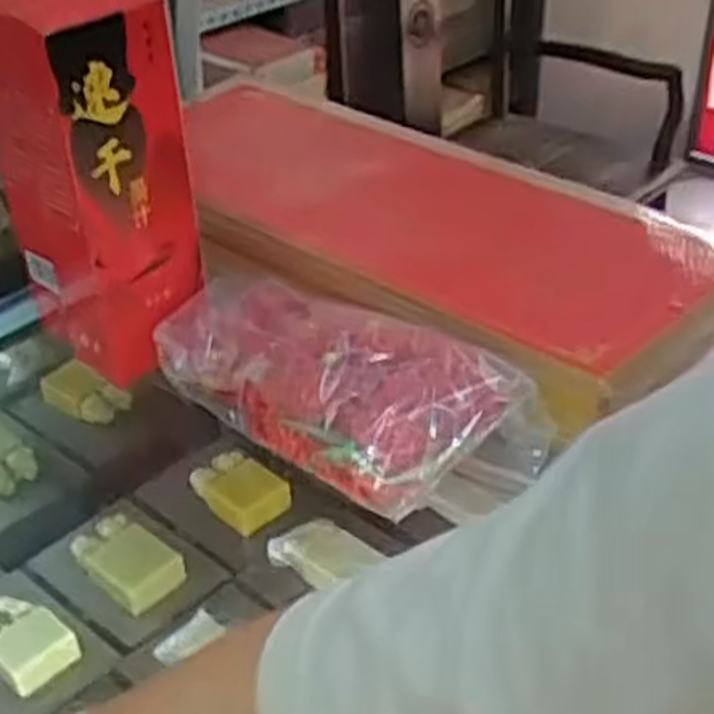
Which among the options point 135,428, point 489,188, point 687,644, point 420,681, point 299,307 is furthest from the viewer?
point 135,428

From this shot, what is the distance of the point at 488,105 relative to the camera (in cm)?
234.8

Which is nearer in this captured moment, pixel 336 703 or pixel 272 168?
pixel 336 703

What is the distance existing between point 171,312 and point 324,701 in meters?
0.412

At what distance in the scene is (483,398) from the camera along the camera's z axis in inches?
20.81

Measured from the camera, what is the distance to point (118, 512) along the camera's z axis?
2.815 feet

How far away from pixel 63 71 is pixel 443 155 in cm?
29.0

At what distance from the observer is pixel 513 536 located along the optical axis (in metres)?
0.244

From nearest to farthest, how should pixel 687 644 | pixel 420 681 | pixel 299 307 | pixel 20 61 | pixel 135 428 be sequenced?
pixel 687 644, pixel 420 681, pixel 20 61, pixel 299 307, pixel 135 428

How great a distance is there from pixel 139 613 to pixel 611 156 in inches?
60.37

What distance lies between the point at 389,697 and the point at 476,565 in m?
0.038

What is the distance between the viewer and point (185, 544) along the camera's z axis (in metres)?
0.844

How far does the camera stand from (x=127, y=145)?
576 mm

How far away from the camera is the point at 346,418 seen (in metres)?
0.538

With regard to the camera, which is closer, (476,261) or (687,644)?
(687,644)

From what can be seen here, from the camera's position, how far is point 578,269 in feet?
2.306

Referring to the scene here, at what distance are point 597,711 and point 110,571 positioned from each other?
0.647m

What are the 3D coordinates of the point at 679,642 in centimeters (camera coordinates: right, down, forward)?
(6.0, 5.3, 19.5)

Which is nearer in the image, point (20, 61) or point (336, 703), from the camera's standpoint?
point (336, 703)

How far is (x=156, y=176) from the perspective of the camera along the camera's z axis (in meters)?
0.593

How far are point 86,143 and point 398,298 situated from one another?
0.188m

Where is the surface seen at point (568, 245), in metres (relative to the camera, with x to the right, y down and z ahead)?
(0.137, -0.072, 0.697)

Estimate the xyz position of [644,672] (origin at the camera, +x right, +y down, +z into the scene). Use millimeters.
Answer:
(55, 61, 201)
